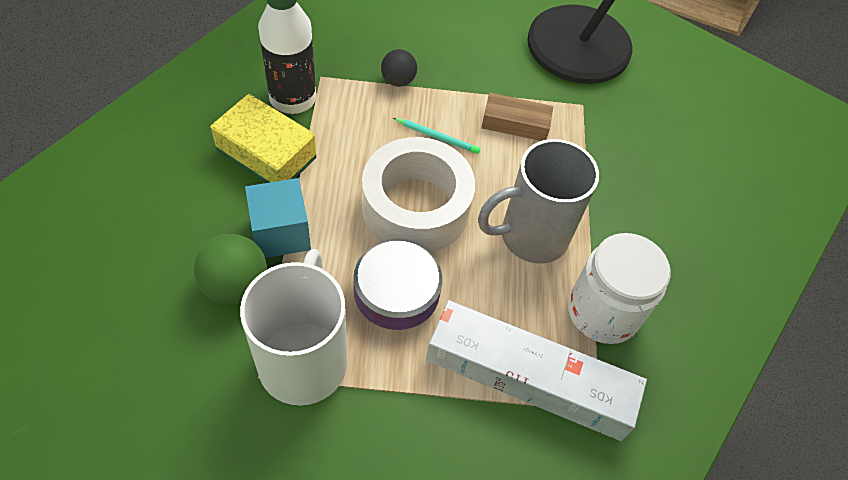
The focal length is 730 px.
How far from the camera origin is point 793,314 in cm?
157.4

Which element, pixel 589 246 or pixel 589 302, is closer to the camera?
pixel 589 302

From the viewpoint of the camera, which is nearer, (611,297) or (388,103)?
(611,297)

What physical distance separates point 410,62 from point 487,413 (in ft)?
1.338

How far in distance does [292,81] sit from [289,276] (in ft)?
0.887

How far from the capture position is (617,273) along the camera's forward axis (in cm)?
64.2

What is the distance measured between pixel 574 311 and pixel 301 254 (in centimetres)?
27.6

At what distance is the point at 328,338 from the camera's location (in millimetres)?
569

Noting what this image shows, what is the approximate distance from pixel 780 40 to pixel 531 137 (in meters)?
1.546

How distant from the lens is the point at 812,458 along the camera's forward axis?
1408 mm

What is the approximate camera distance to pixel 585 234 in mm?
776

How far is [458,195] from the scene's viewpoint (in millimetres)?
732

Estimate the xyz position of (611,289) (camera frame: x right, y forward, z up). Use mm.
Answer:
(163, 635, -43)

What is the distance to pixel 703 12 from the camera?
81.12 inches

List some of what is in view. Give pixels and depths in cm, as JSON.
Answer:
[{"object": "cube", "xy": [278, 217], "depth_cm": 69.7}, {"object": "sponge", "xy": [264, 140], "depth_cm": 76.0}]

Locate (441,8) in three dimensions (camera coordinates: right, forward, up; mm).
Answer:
(23, 951, 301)

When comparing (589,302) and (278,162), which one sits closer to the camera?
(589,302)

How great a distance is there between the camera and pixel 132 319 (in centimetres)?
69.1
